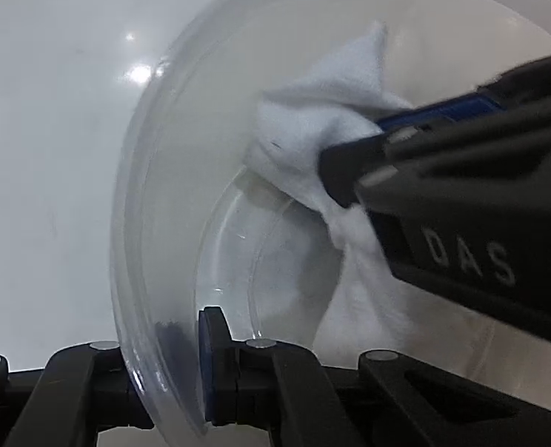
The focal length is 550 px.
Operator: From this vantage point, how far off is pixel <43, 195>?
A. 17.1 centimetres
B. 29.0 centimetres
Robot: A.
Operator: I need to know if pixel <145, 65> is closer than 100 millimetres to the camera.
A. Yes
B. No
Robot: B.
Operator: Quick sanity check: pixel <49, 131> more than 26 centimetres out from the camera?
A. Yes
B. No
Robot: B.
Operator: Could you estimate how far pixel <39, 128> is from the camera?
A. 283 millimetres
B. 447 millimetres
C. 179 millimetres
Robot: C.
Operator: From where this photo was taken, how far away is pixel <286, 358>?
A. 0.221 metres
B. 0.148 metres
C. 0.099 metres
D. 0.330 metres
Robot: C.
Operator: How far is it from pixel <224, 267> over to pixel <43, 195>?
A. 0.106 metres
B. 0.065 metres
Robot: B.
